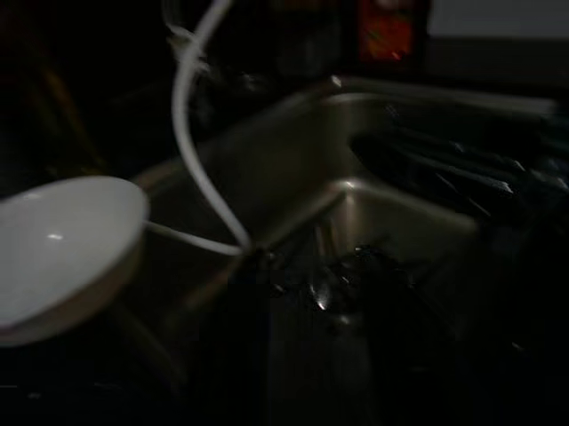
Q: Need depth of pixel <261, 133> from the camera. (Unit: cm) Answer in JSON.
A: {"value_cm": 55.4}
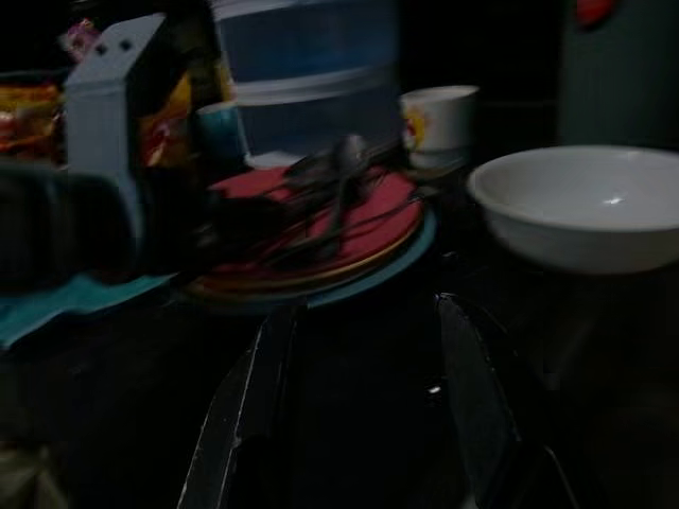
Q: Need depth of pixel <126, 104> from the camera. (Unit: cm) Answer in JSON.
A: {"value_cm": 20.0}
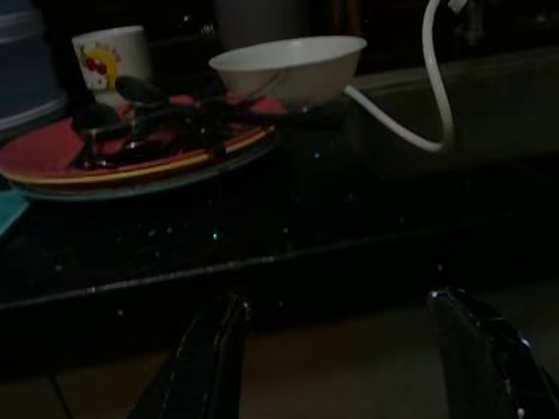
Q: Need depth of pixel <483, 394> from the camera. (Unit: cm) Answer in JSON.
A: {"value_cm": 8.1}
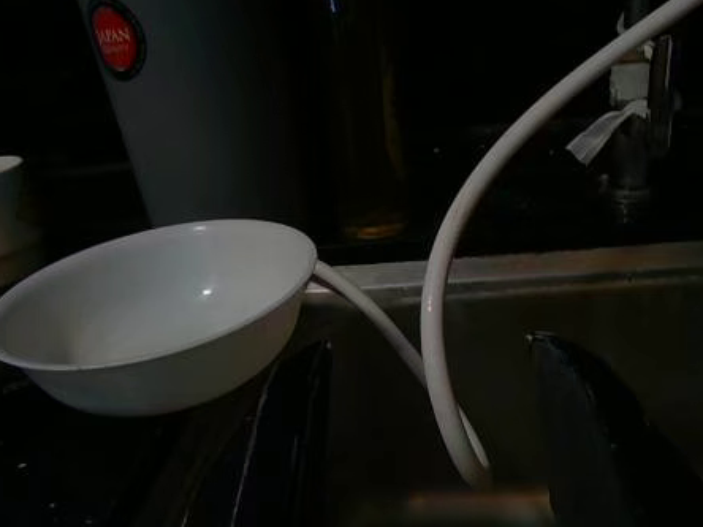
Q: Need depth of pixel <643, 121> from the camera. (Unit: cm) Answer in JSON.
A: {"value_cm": 41.1}
